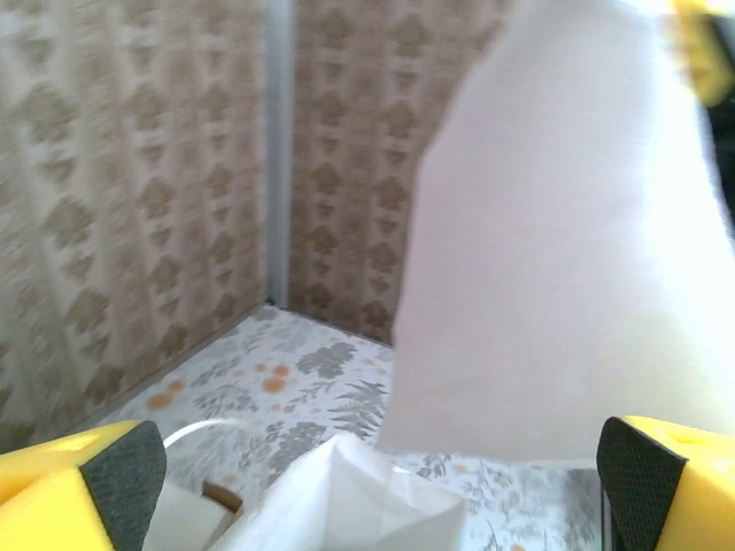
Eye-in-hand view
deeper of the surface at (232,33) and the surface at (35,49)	surface at (232,33)
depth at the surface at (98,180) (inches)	24
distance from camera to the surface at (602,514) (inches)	24
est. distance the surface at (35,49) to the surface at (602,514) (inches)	36
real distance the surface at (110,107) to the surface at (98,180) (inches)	4
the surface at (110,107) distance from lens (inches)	23
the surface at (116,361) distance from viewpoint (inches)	28
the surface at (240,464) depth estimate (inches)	25
